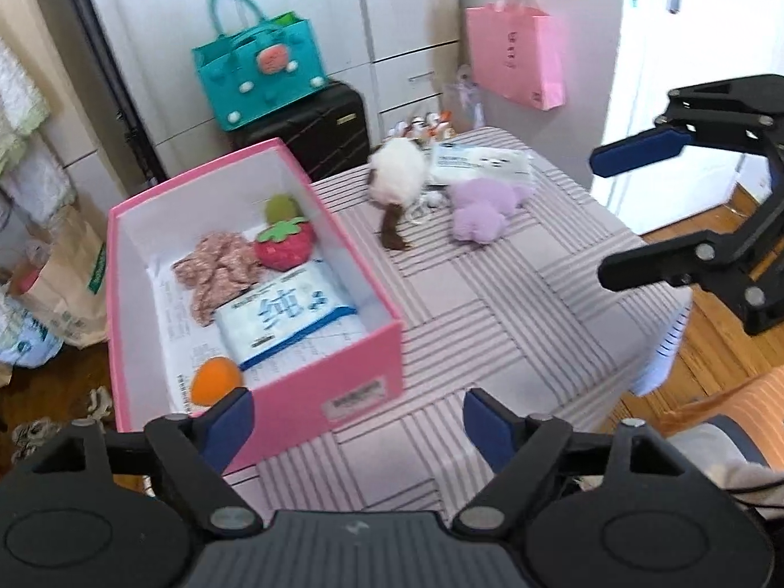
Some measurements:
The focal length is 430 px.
Question: Pushed sideways the short way to the frame's border, which border does the orange ball hit, left or right?
Answer: left

Question: Which half of the photo would a careless crop have to discard to lose the orange ball, left or right?
Answer: left

